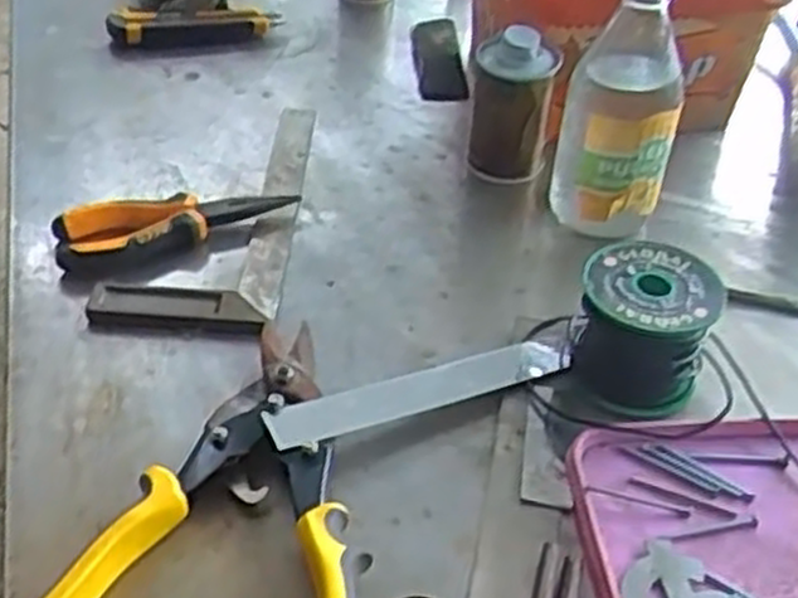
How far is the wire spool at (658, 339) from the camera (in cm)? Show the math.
Edge pixels: (648, 241), (648, 416)
True size ≈ 9.4 cm
Size in pixels = 416 - 241 = 175 px
Focal length ≈ 1010 px
Depth = focal length × true size / size in pixels = 1010 × 9.4 / 175 = 54.3 cm
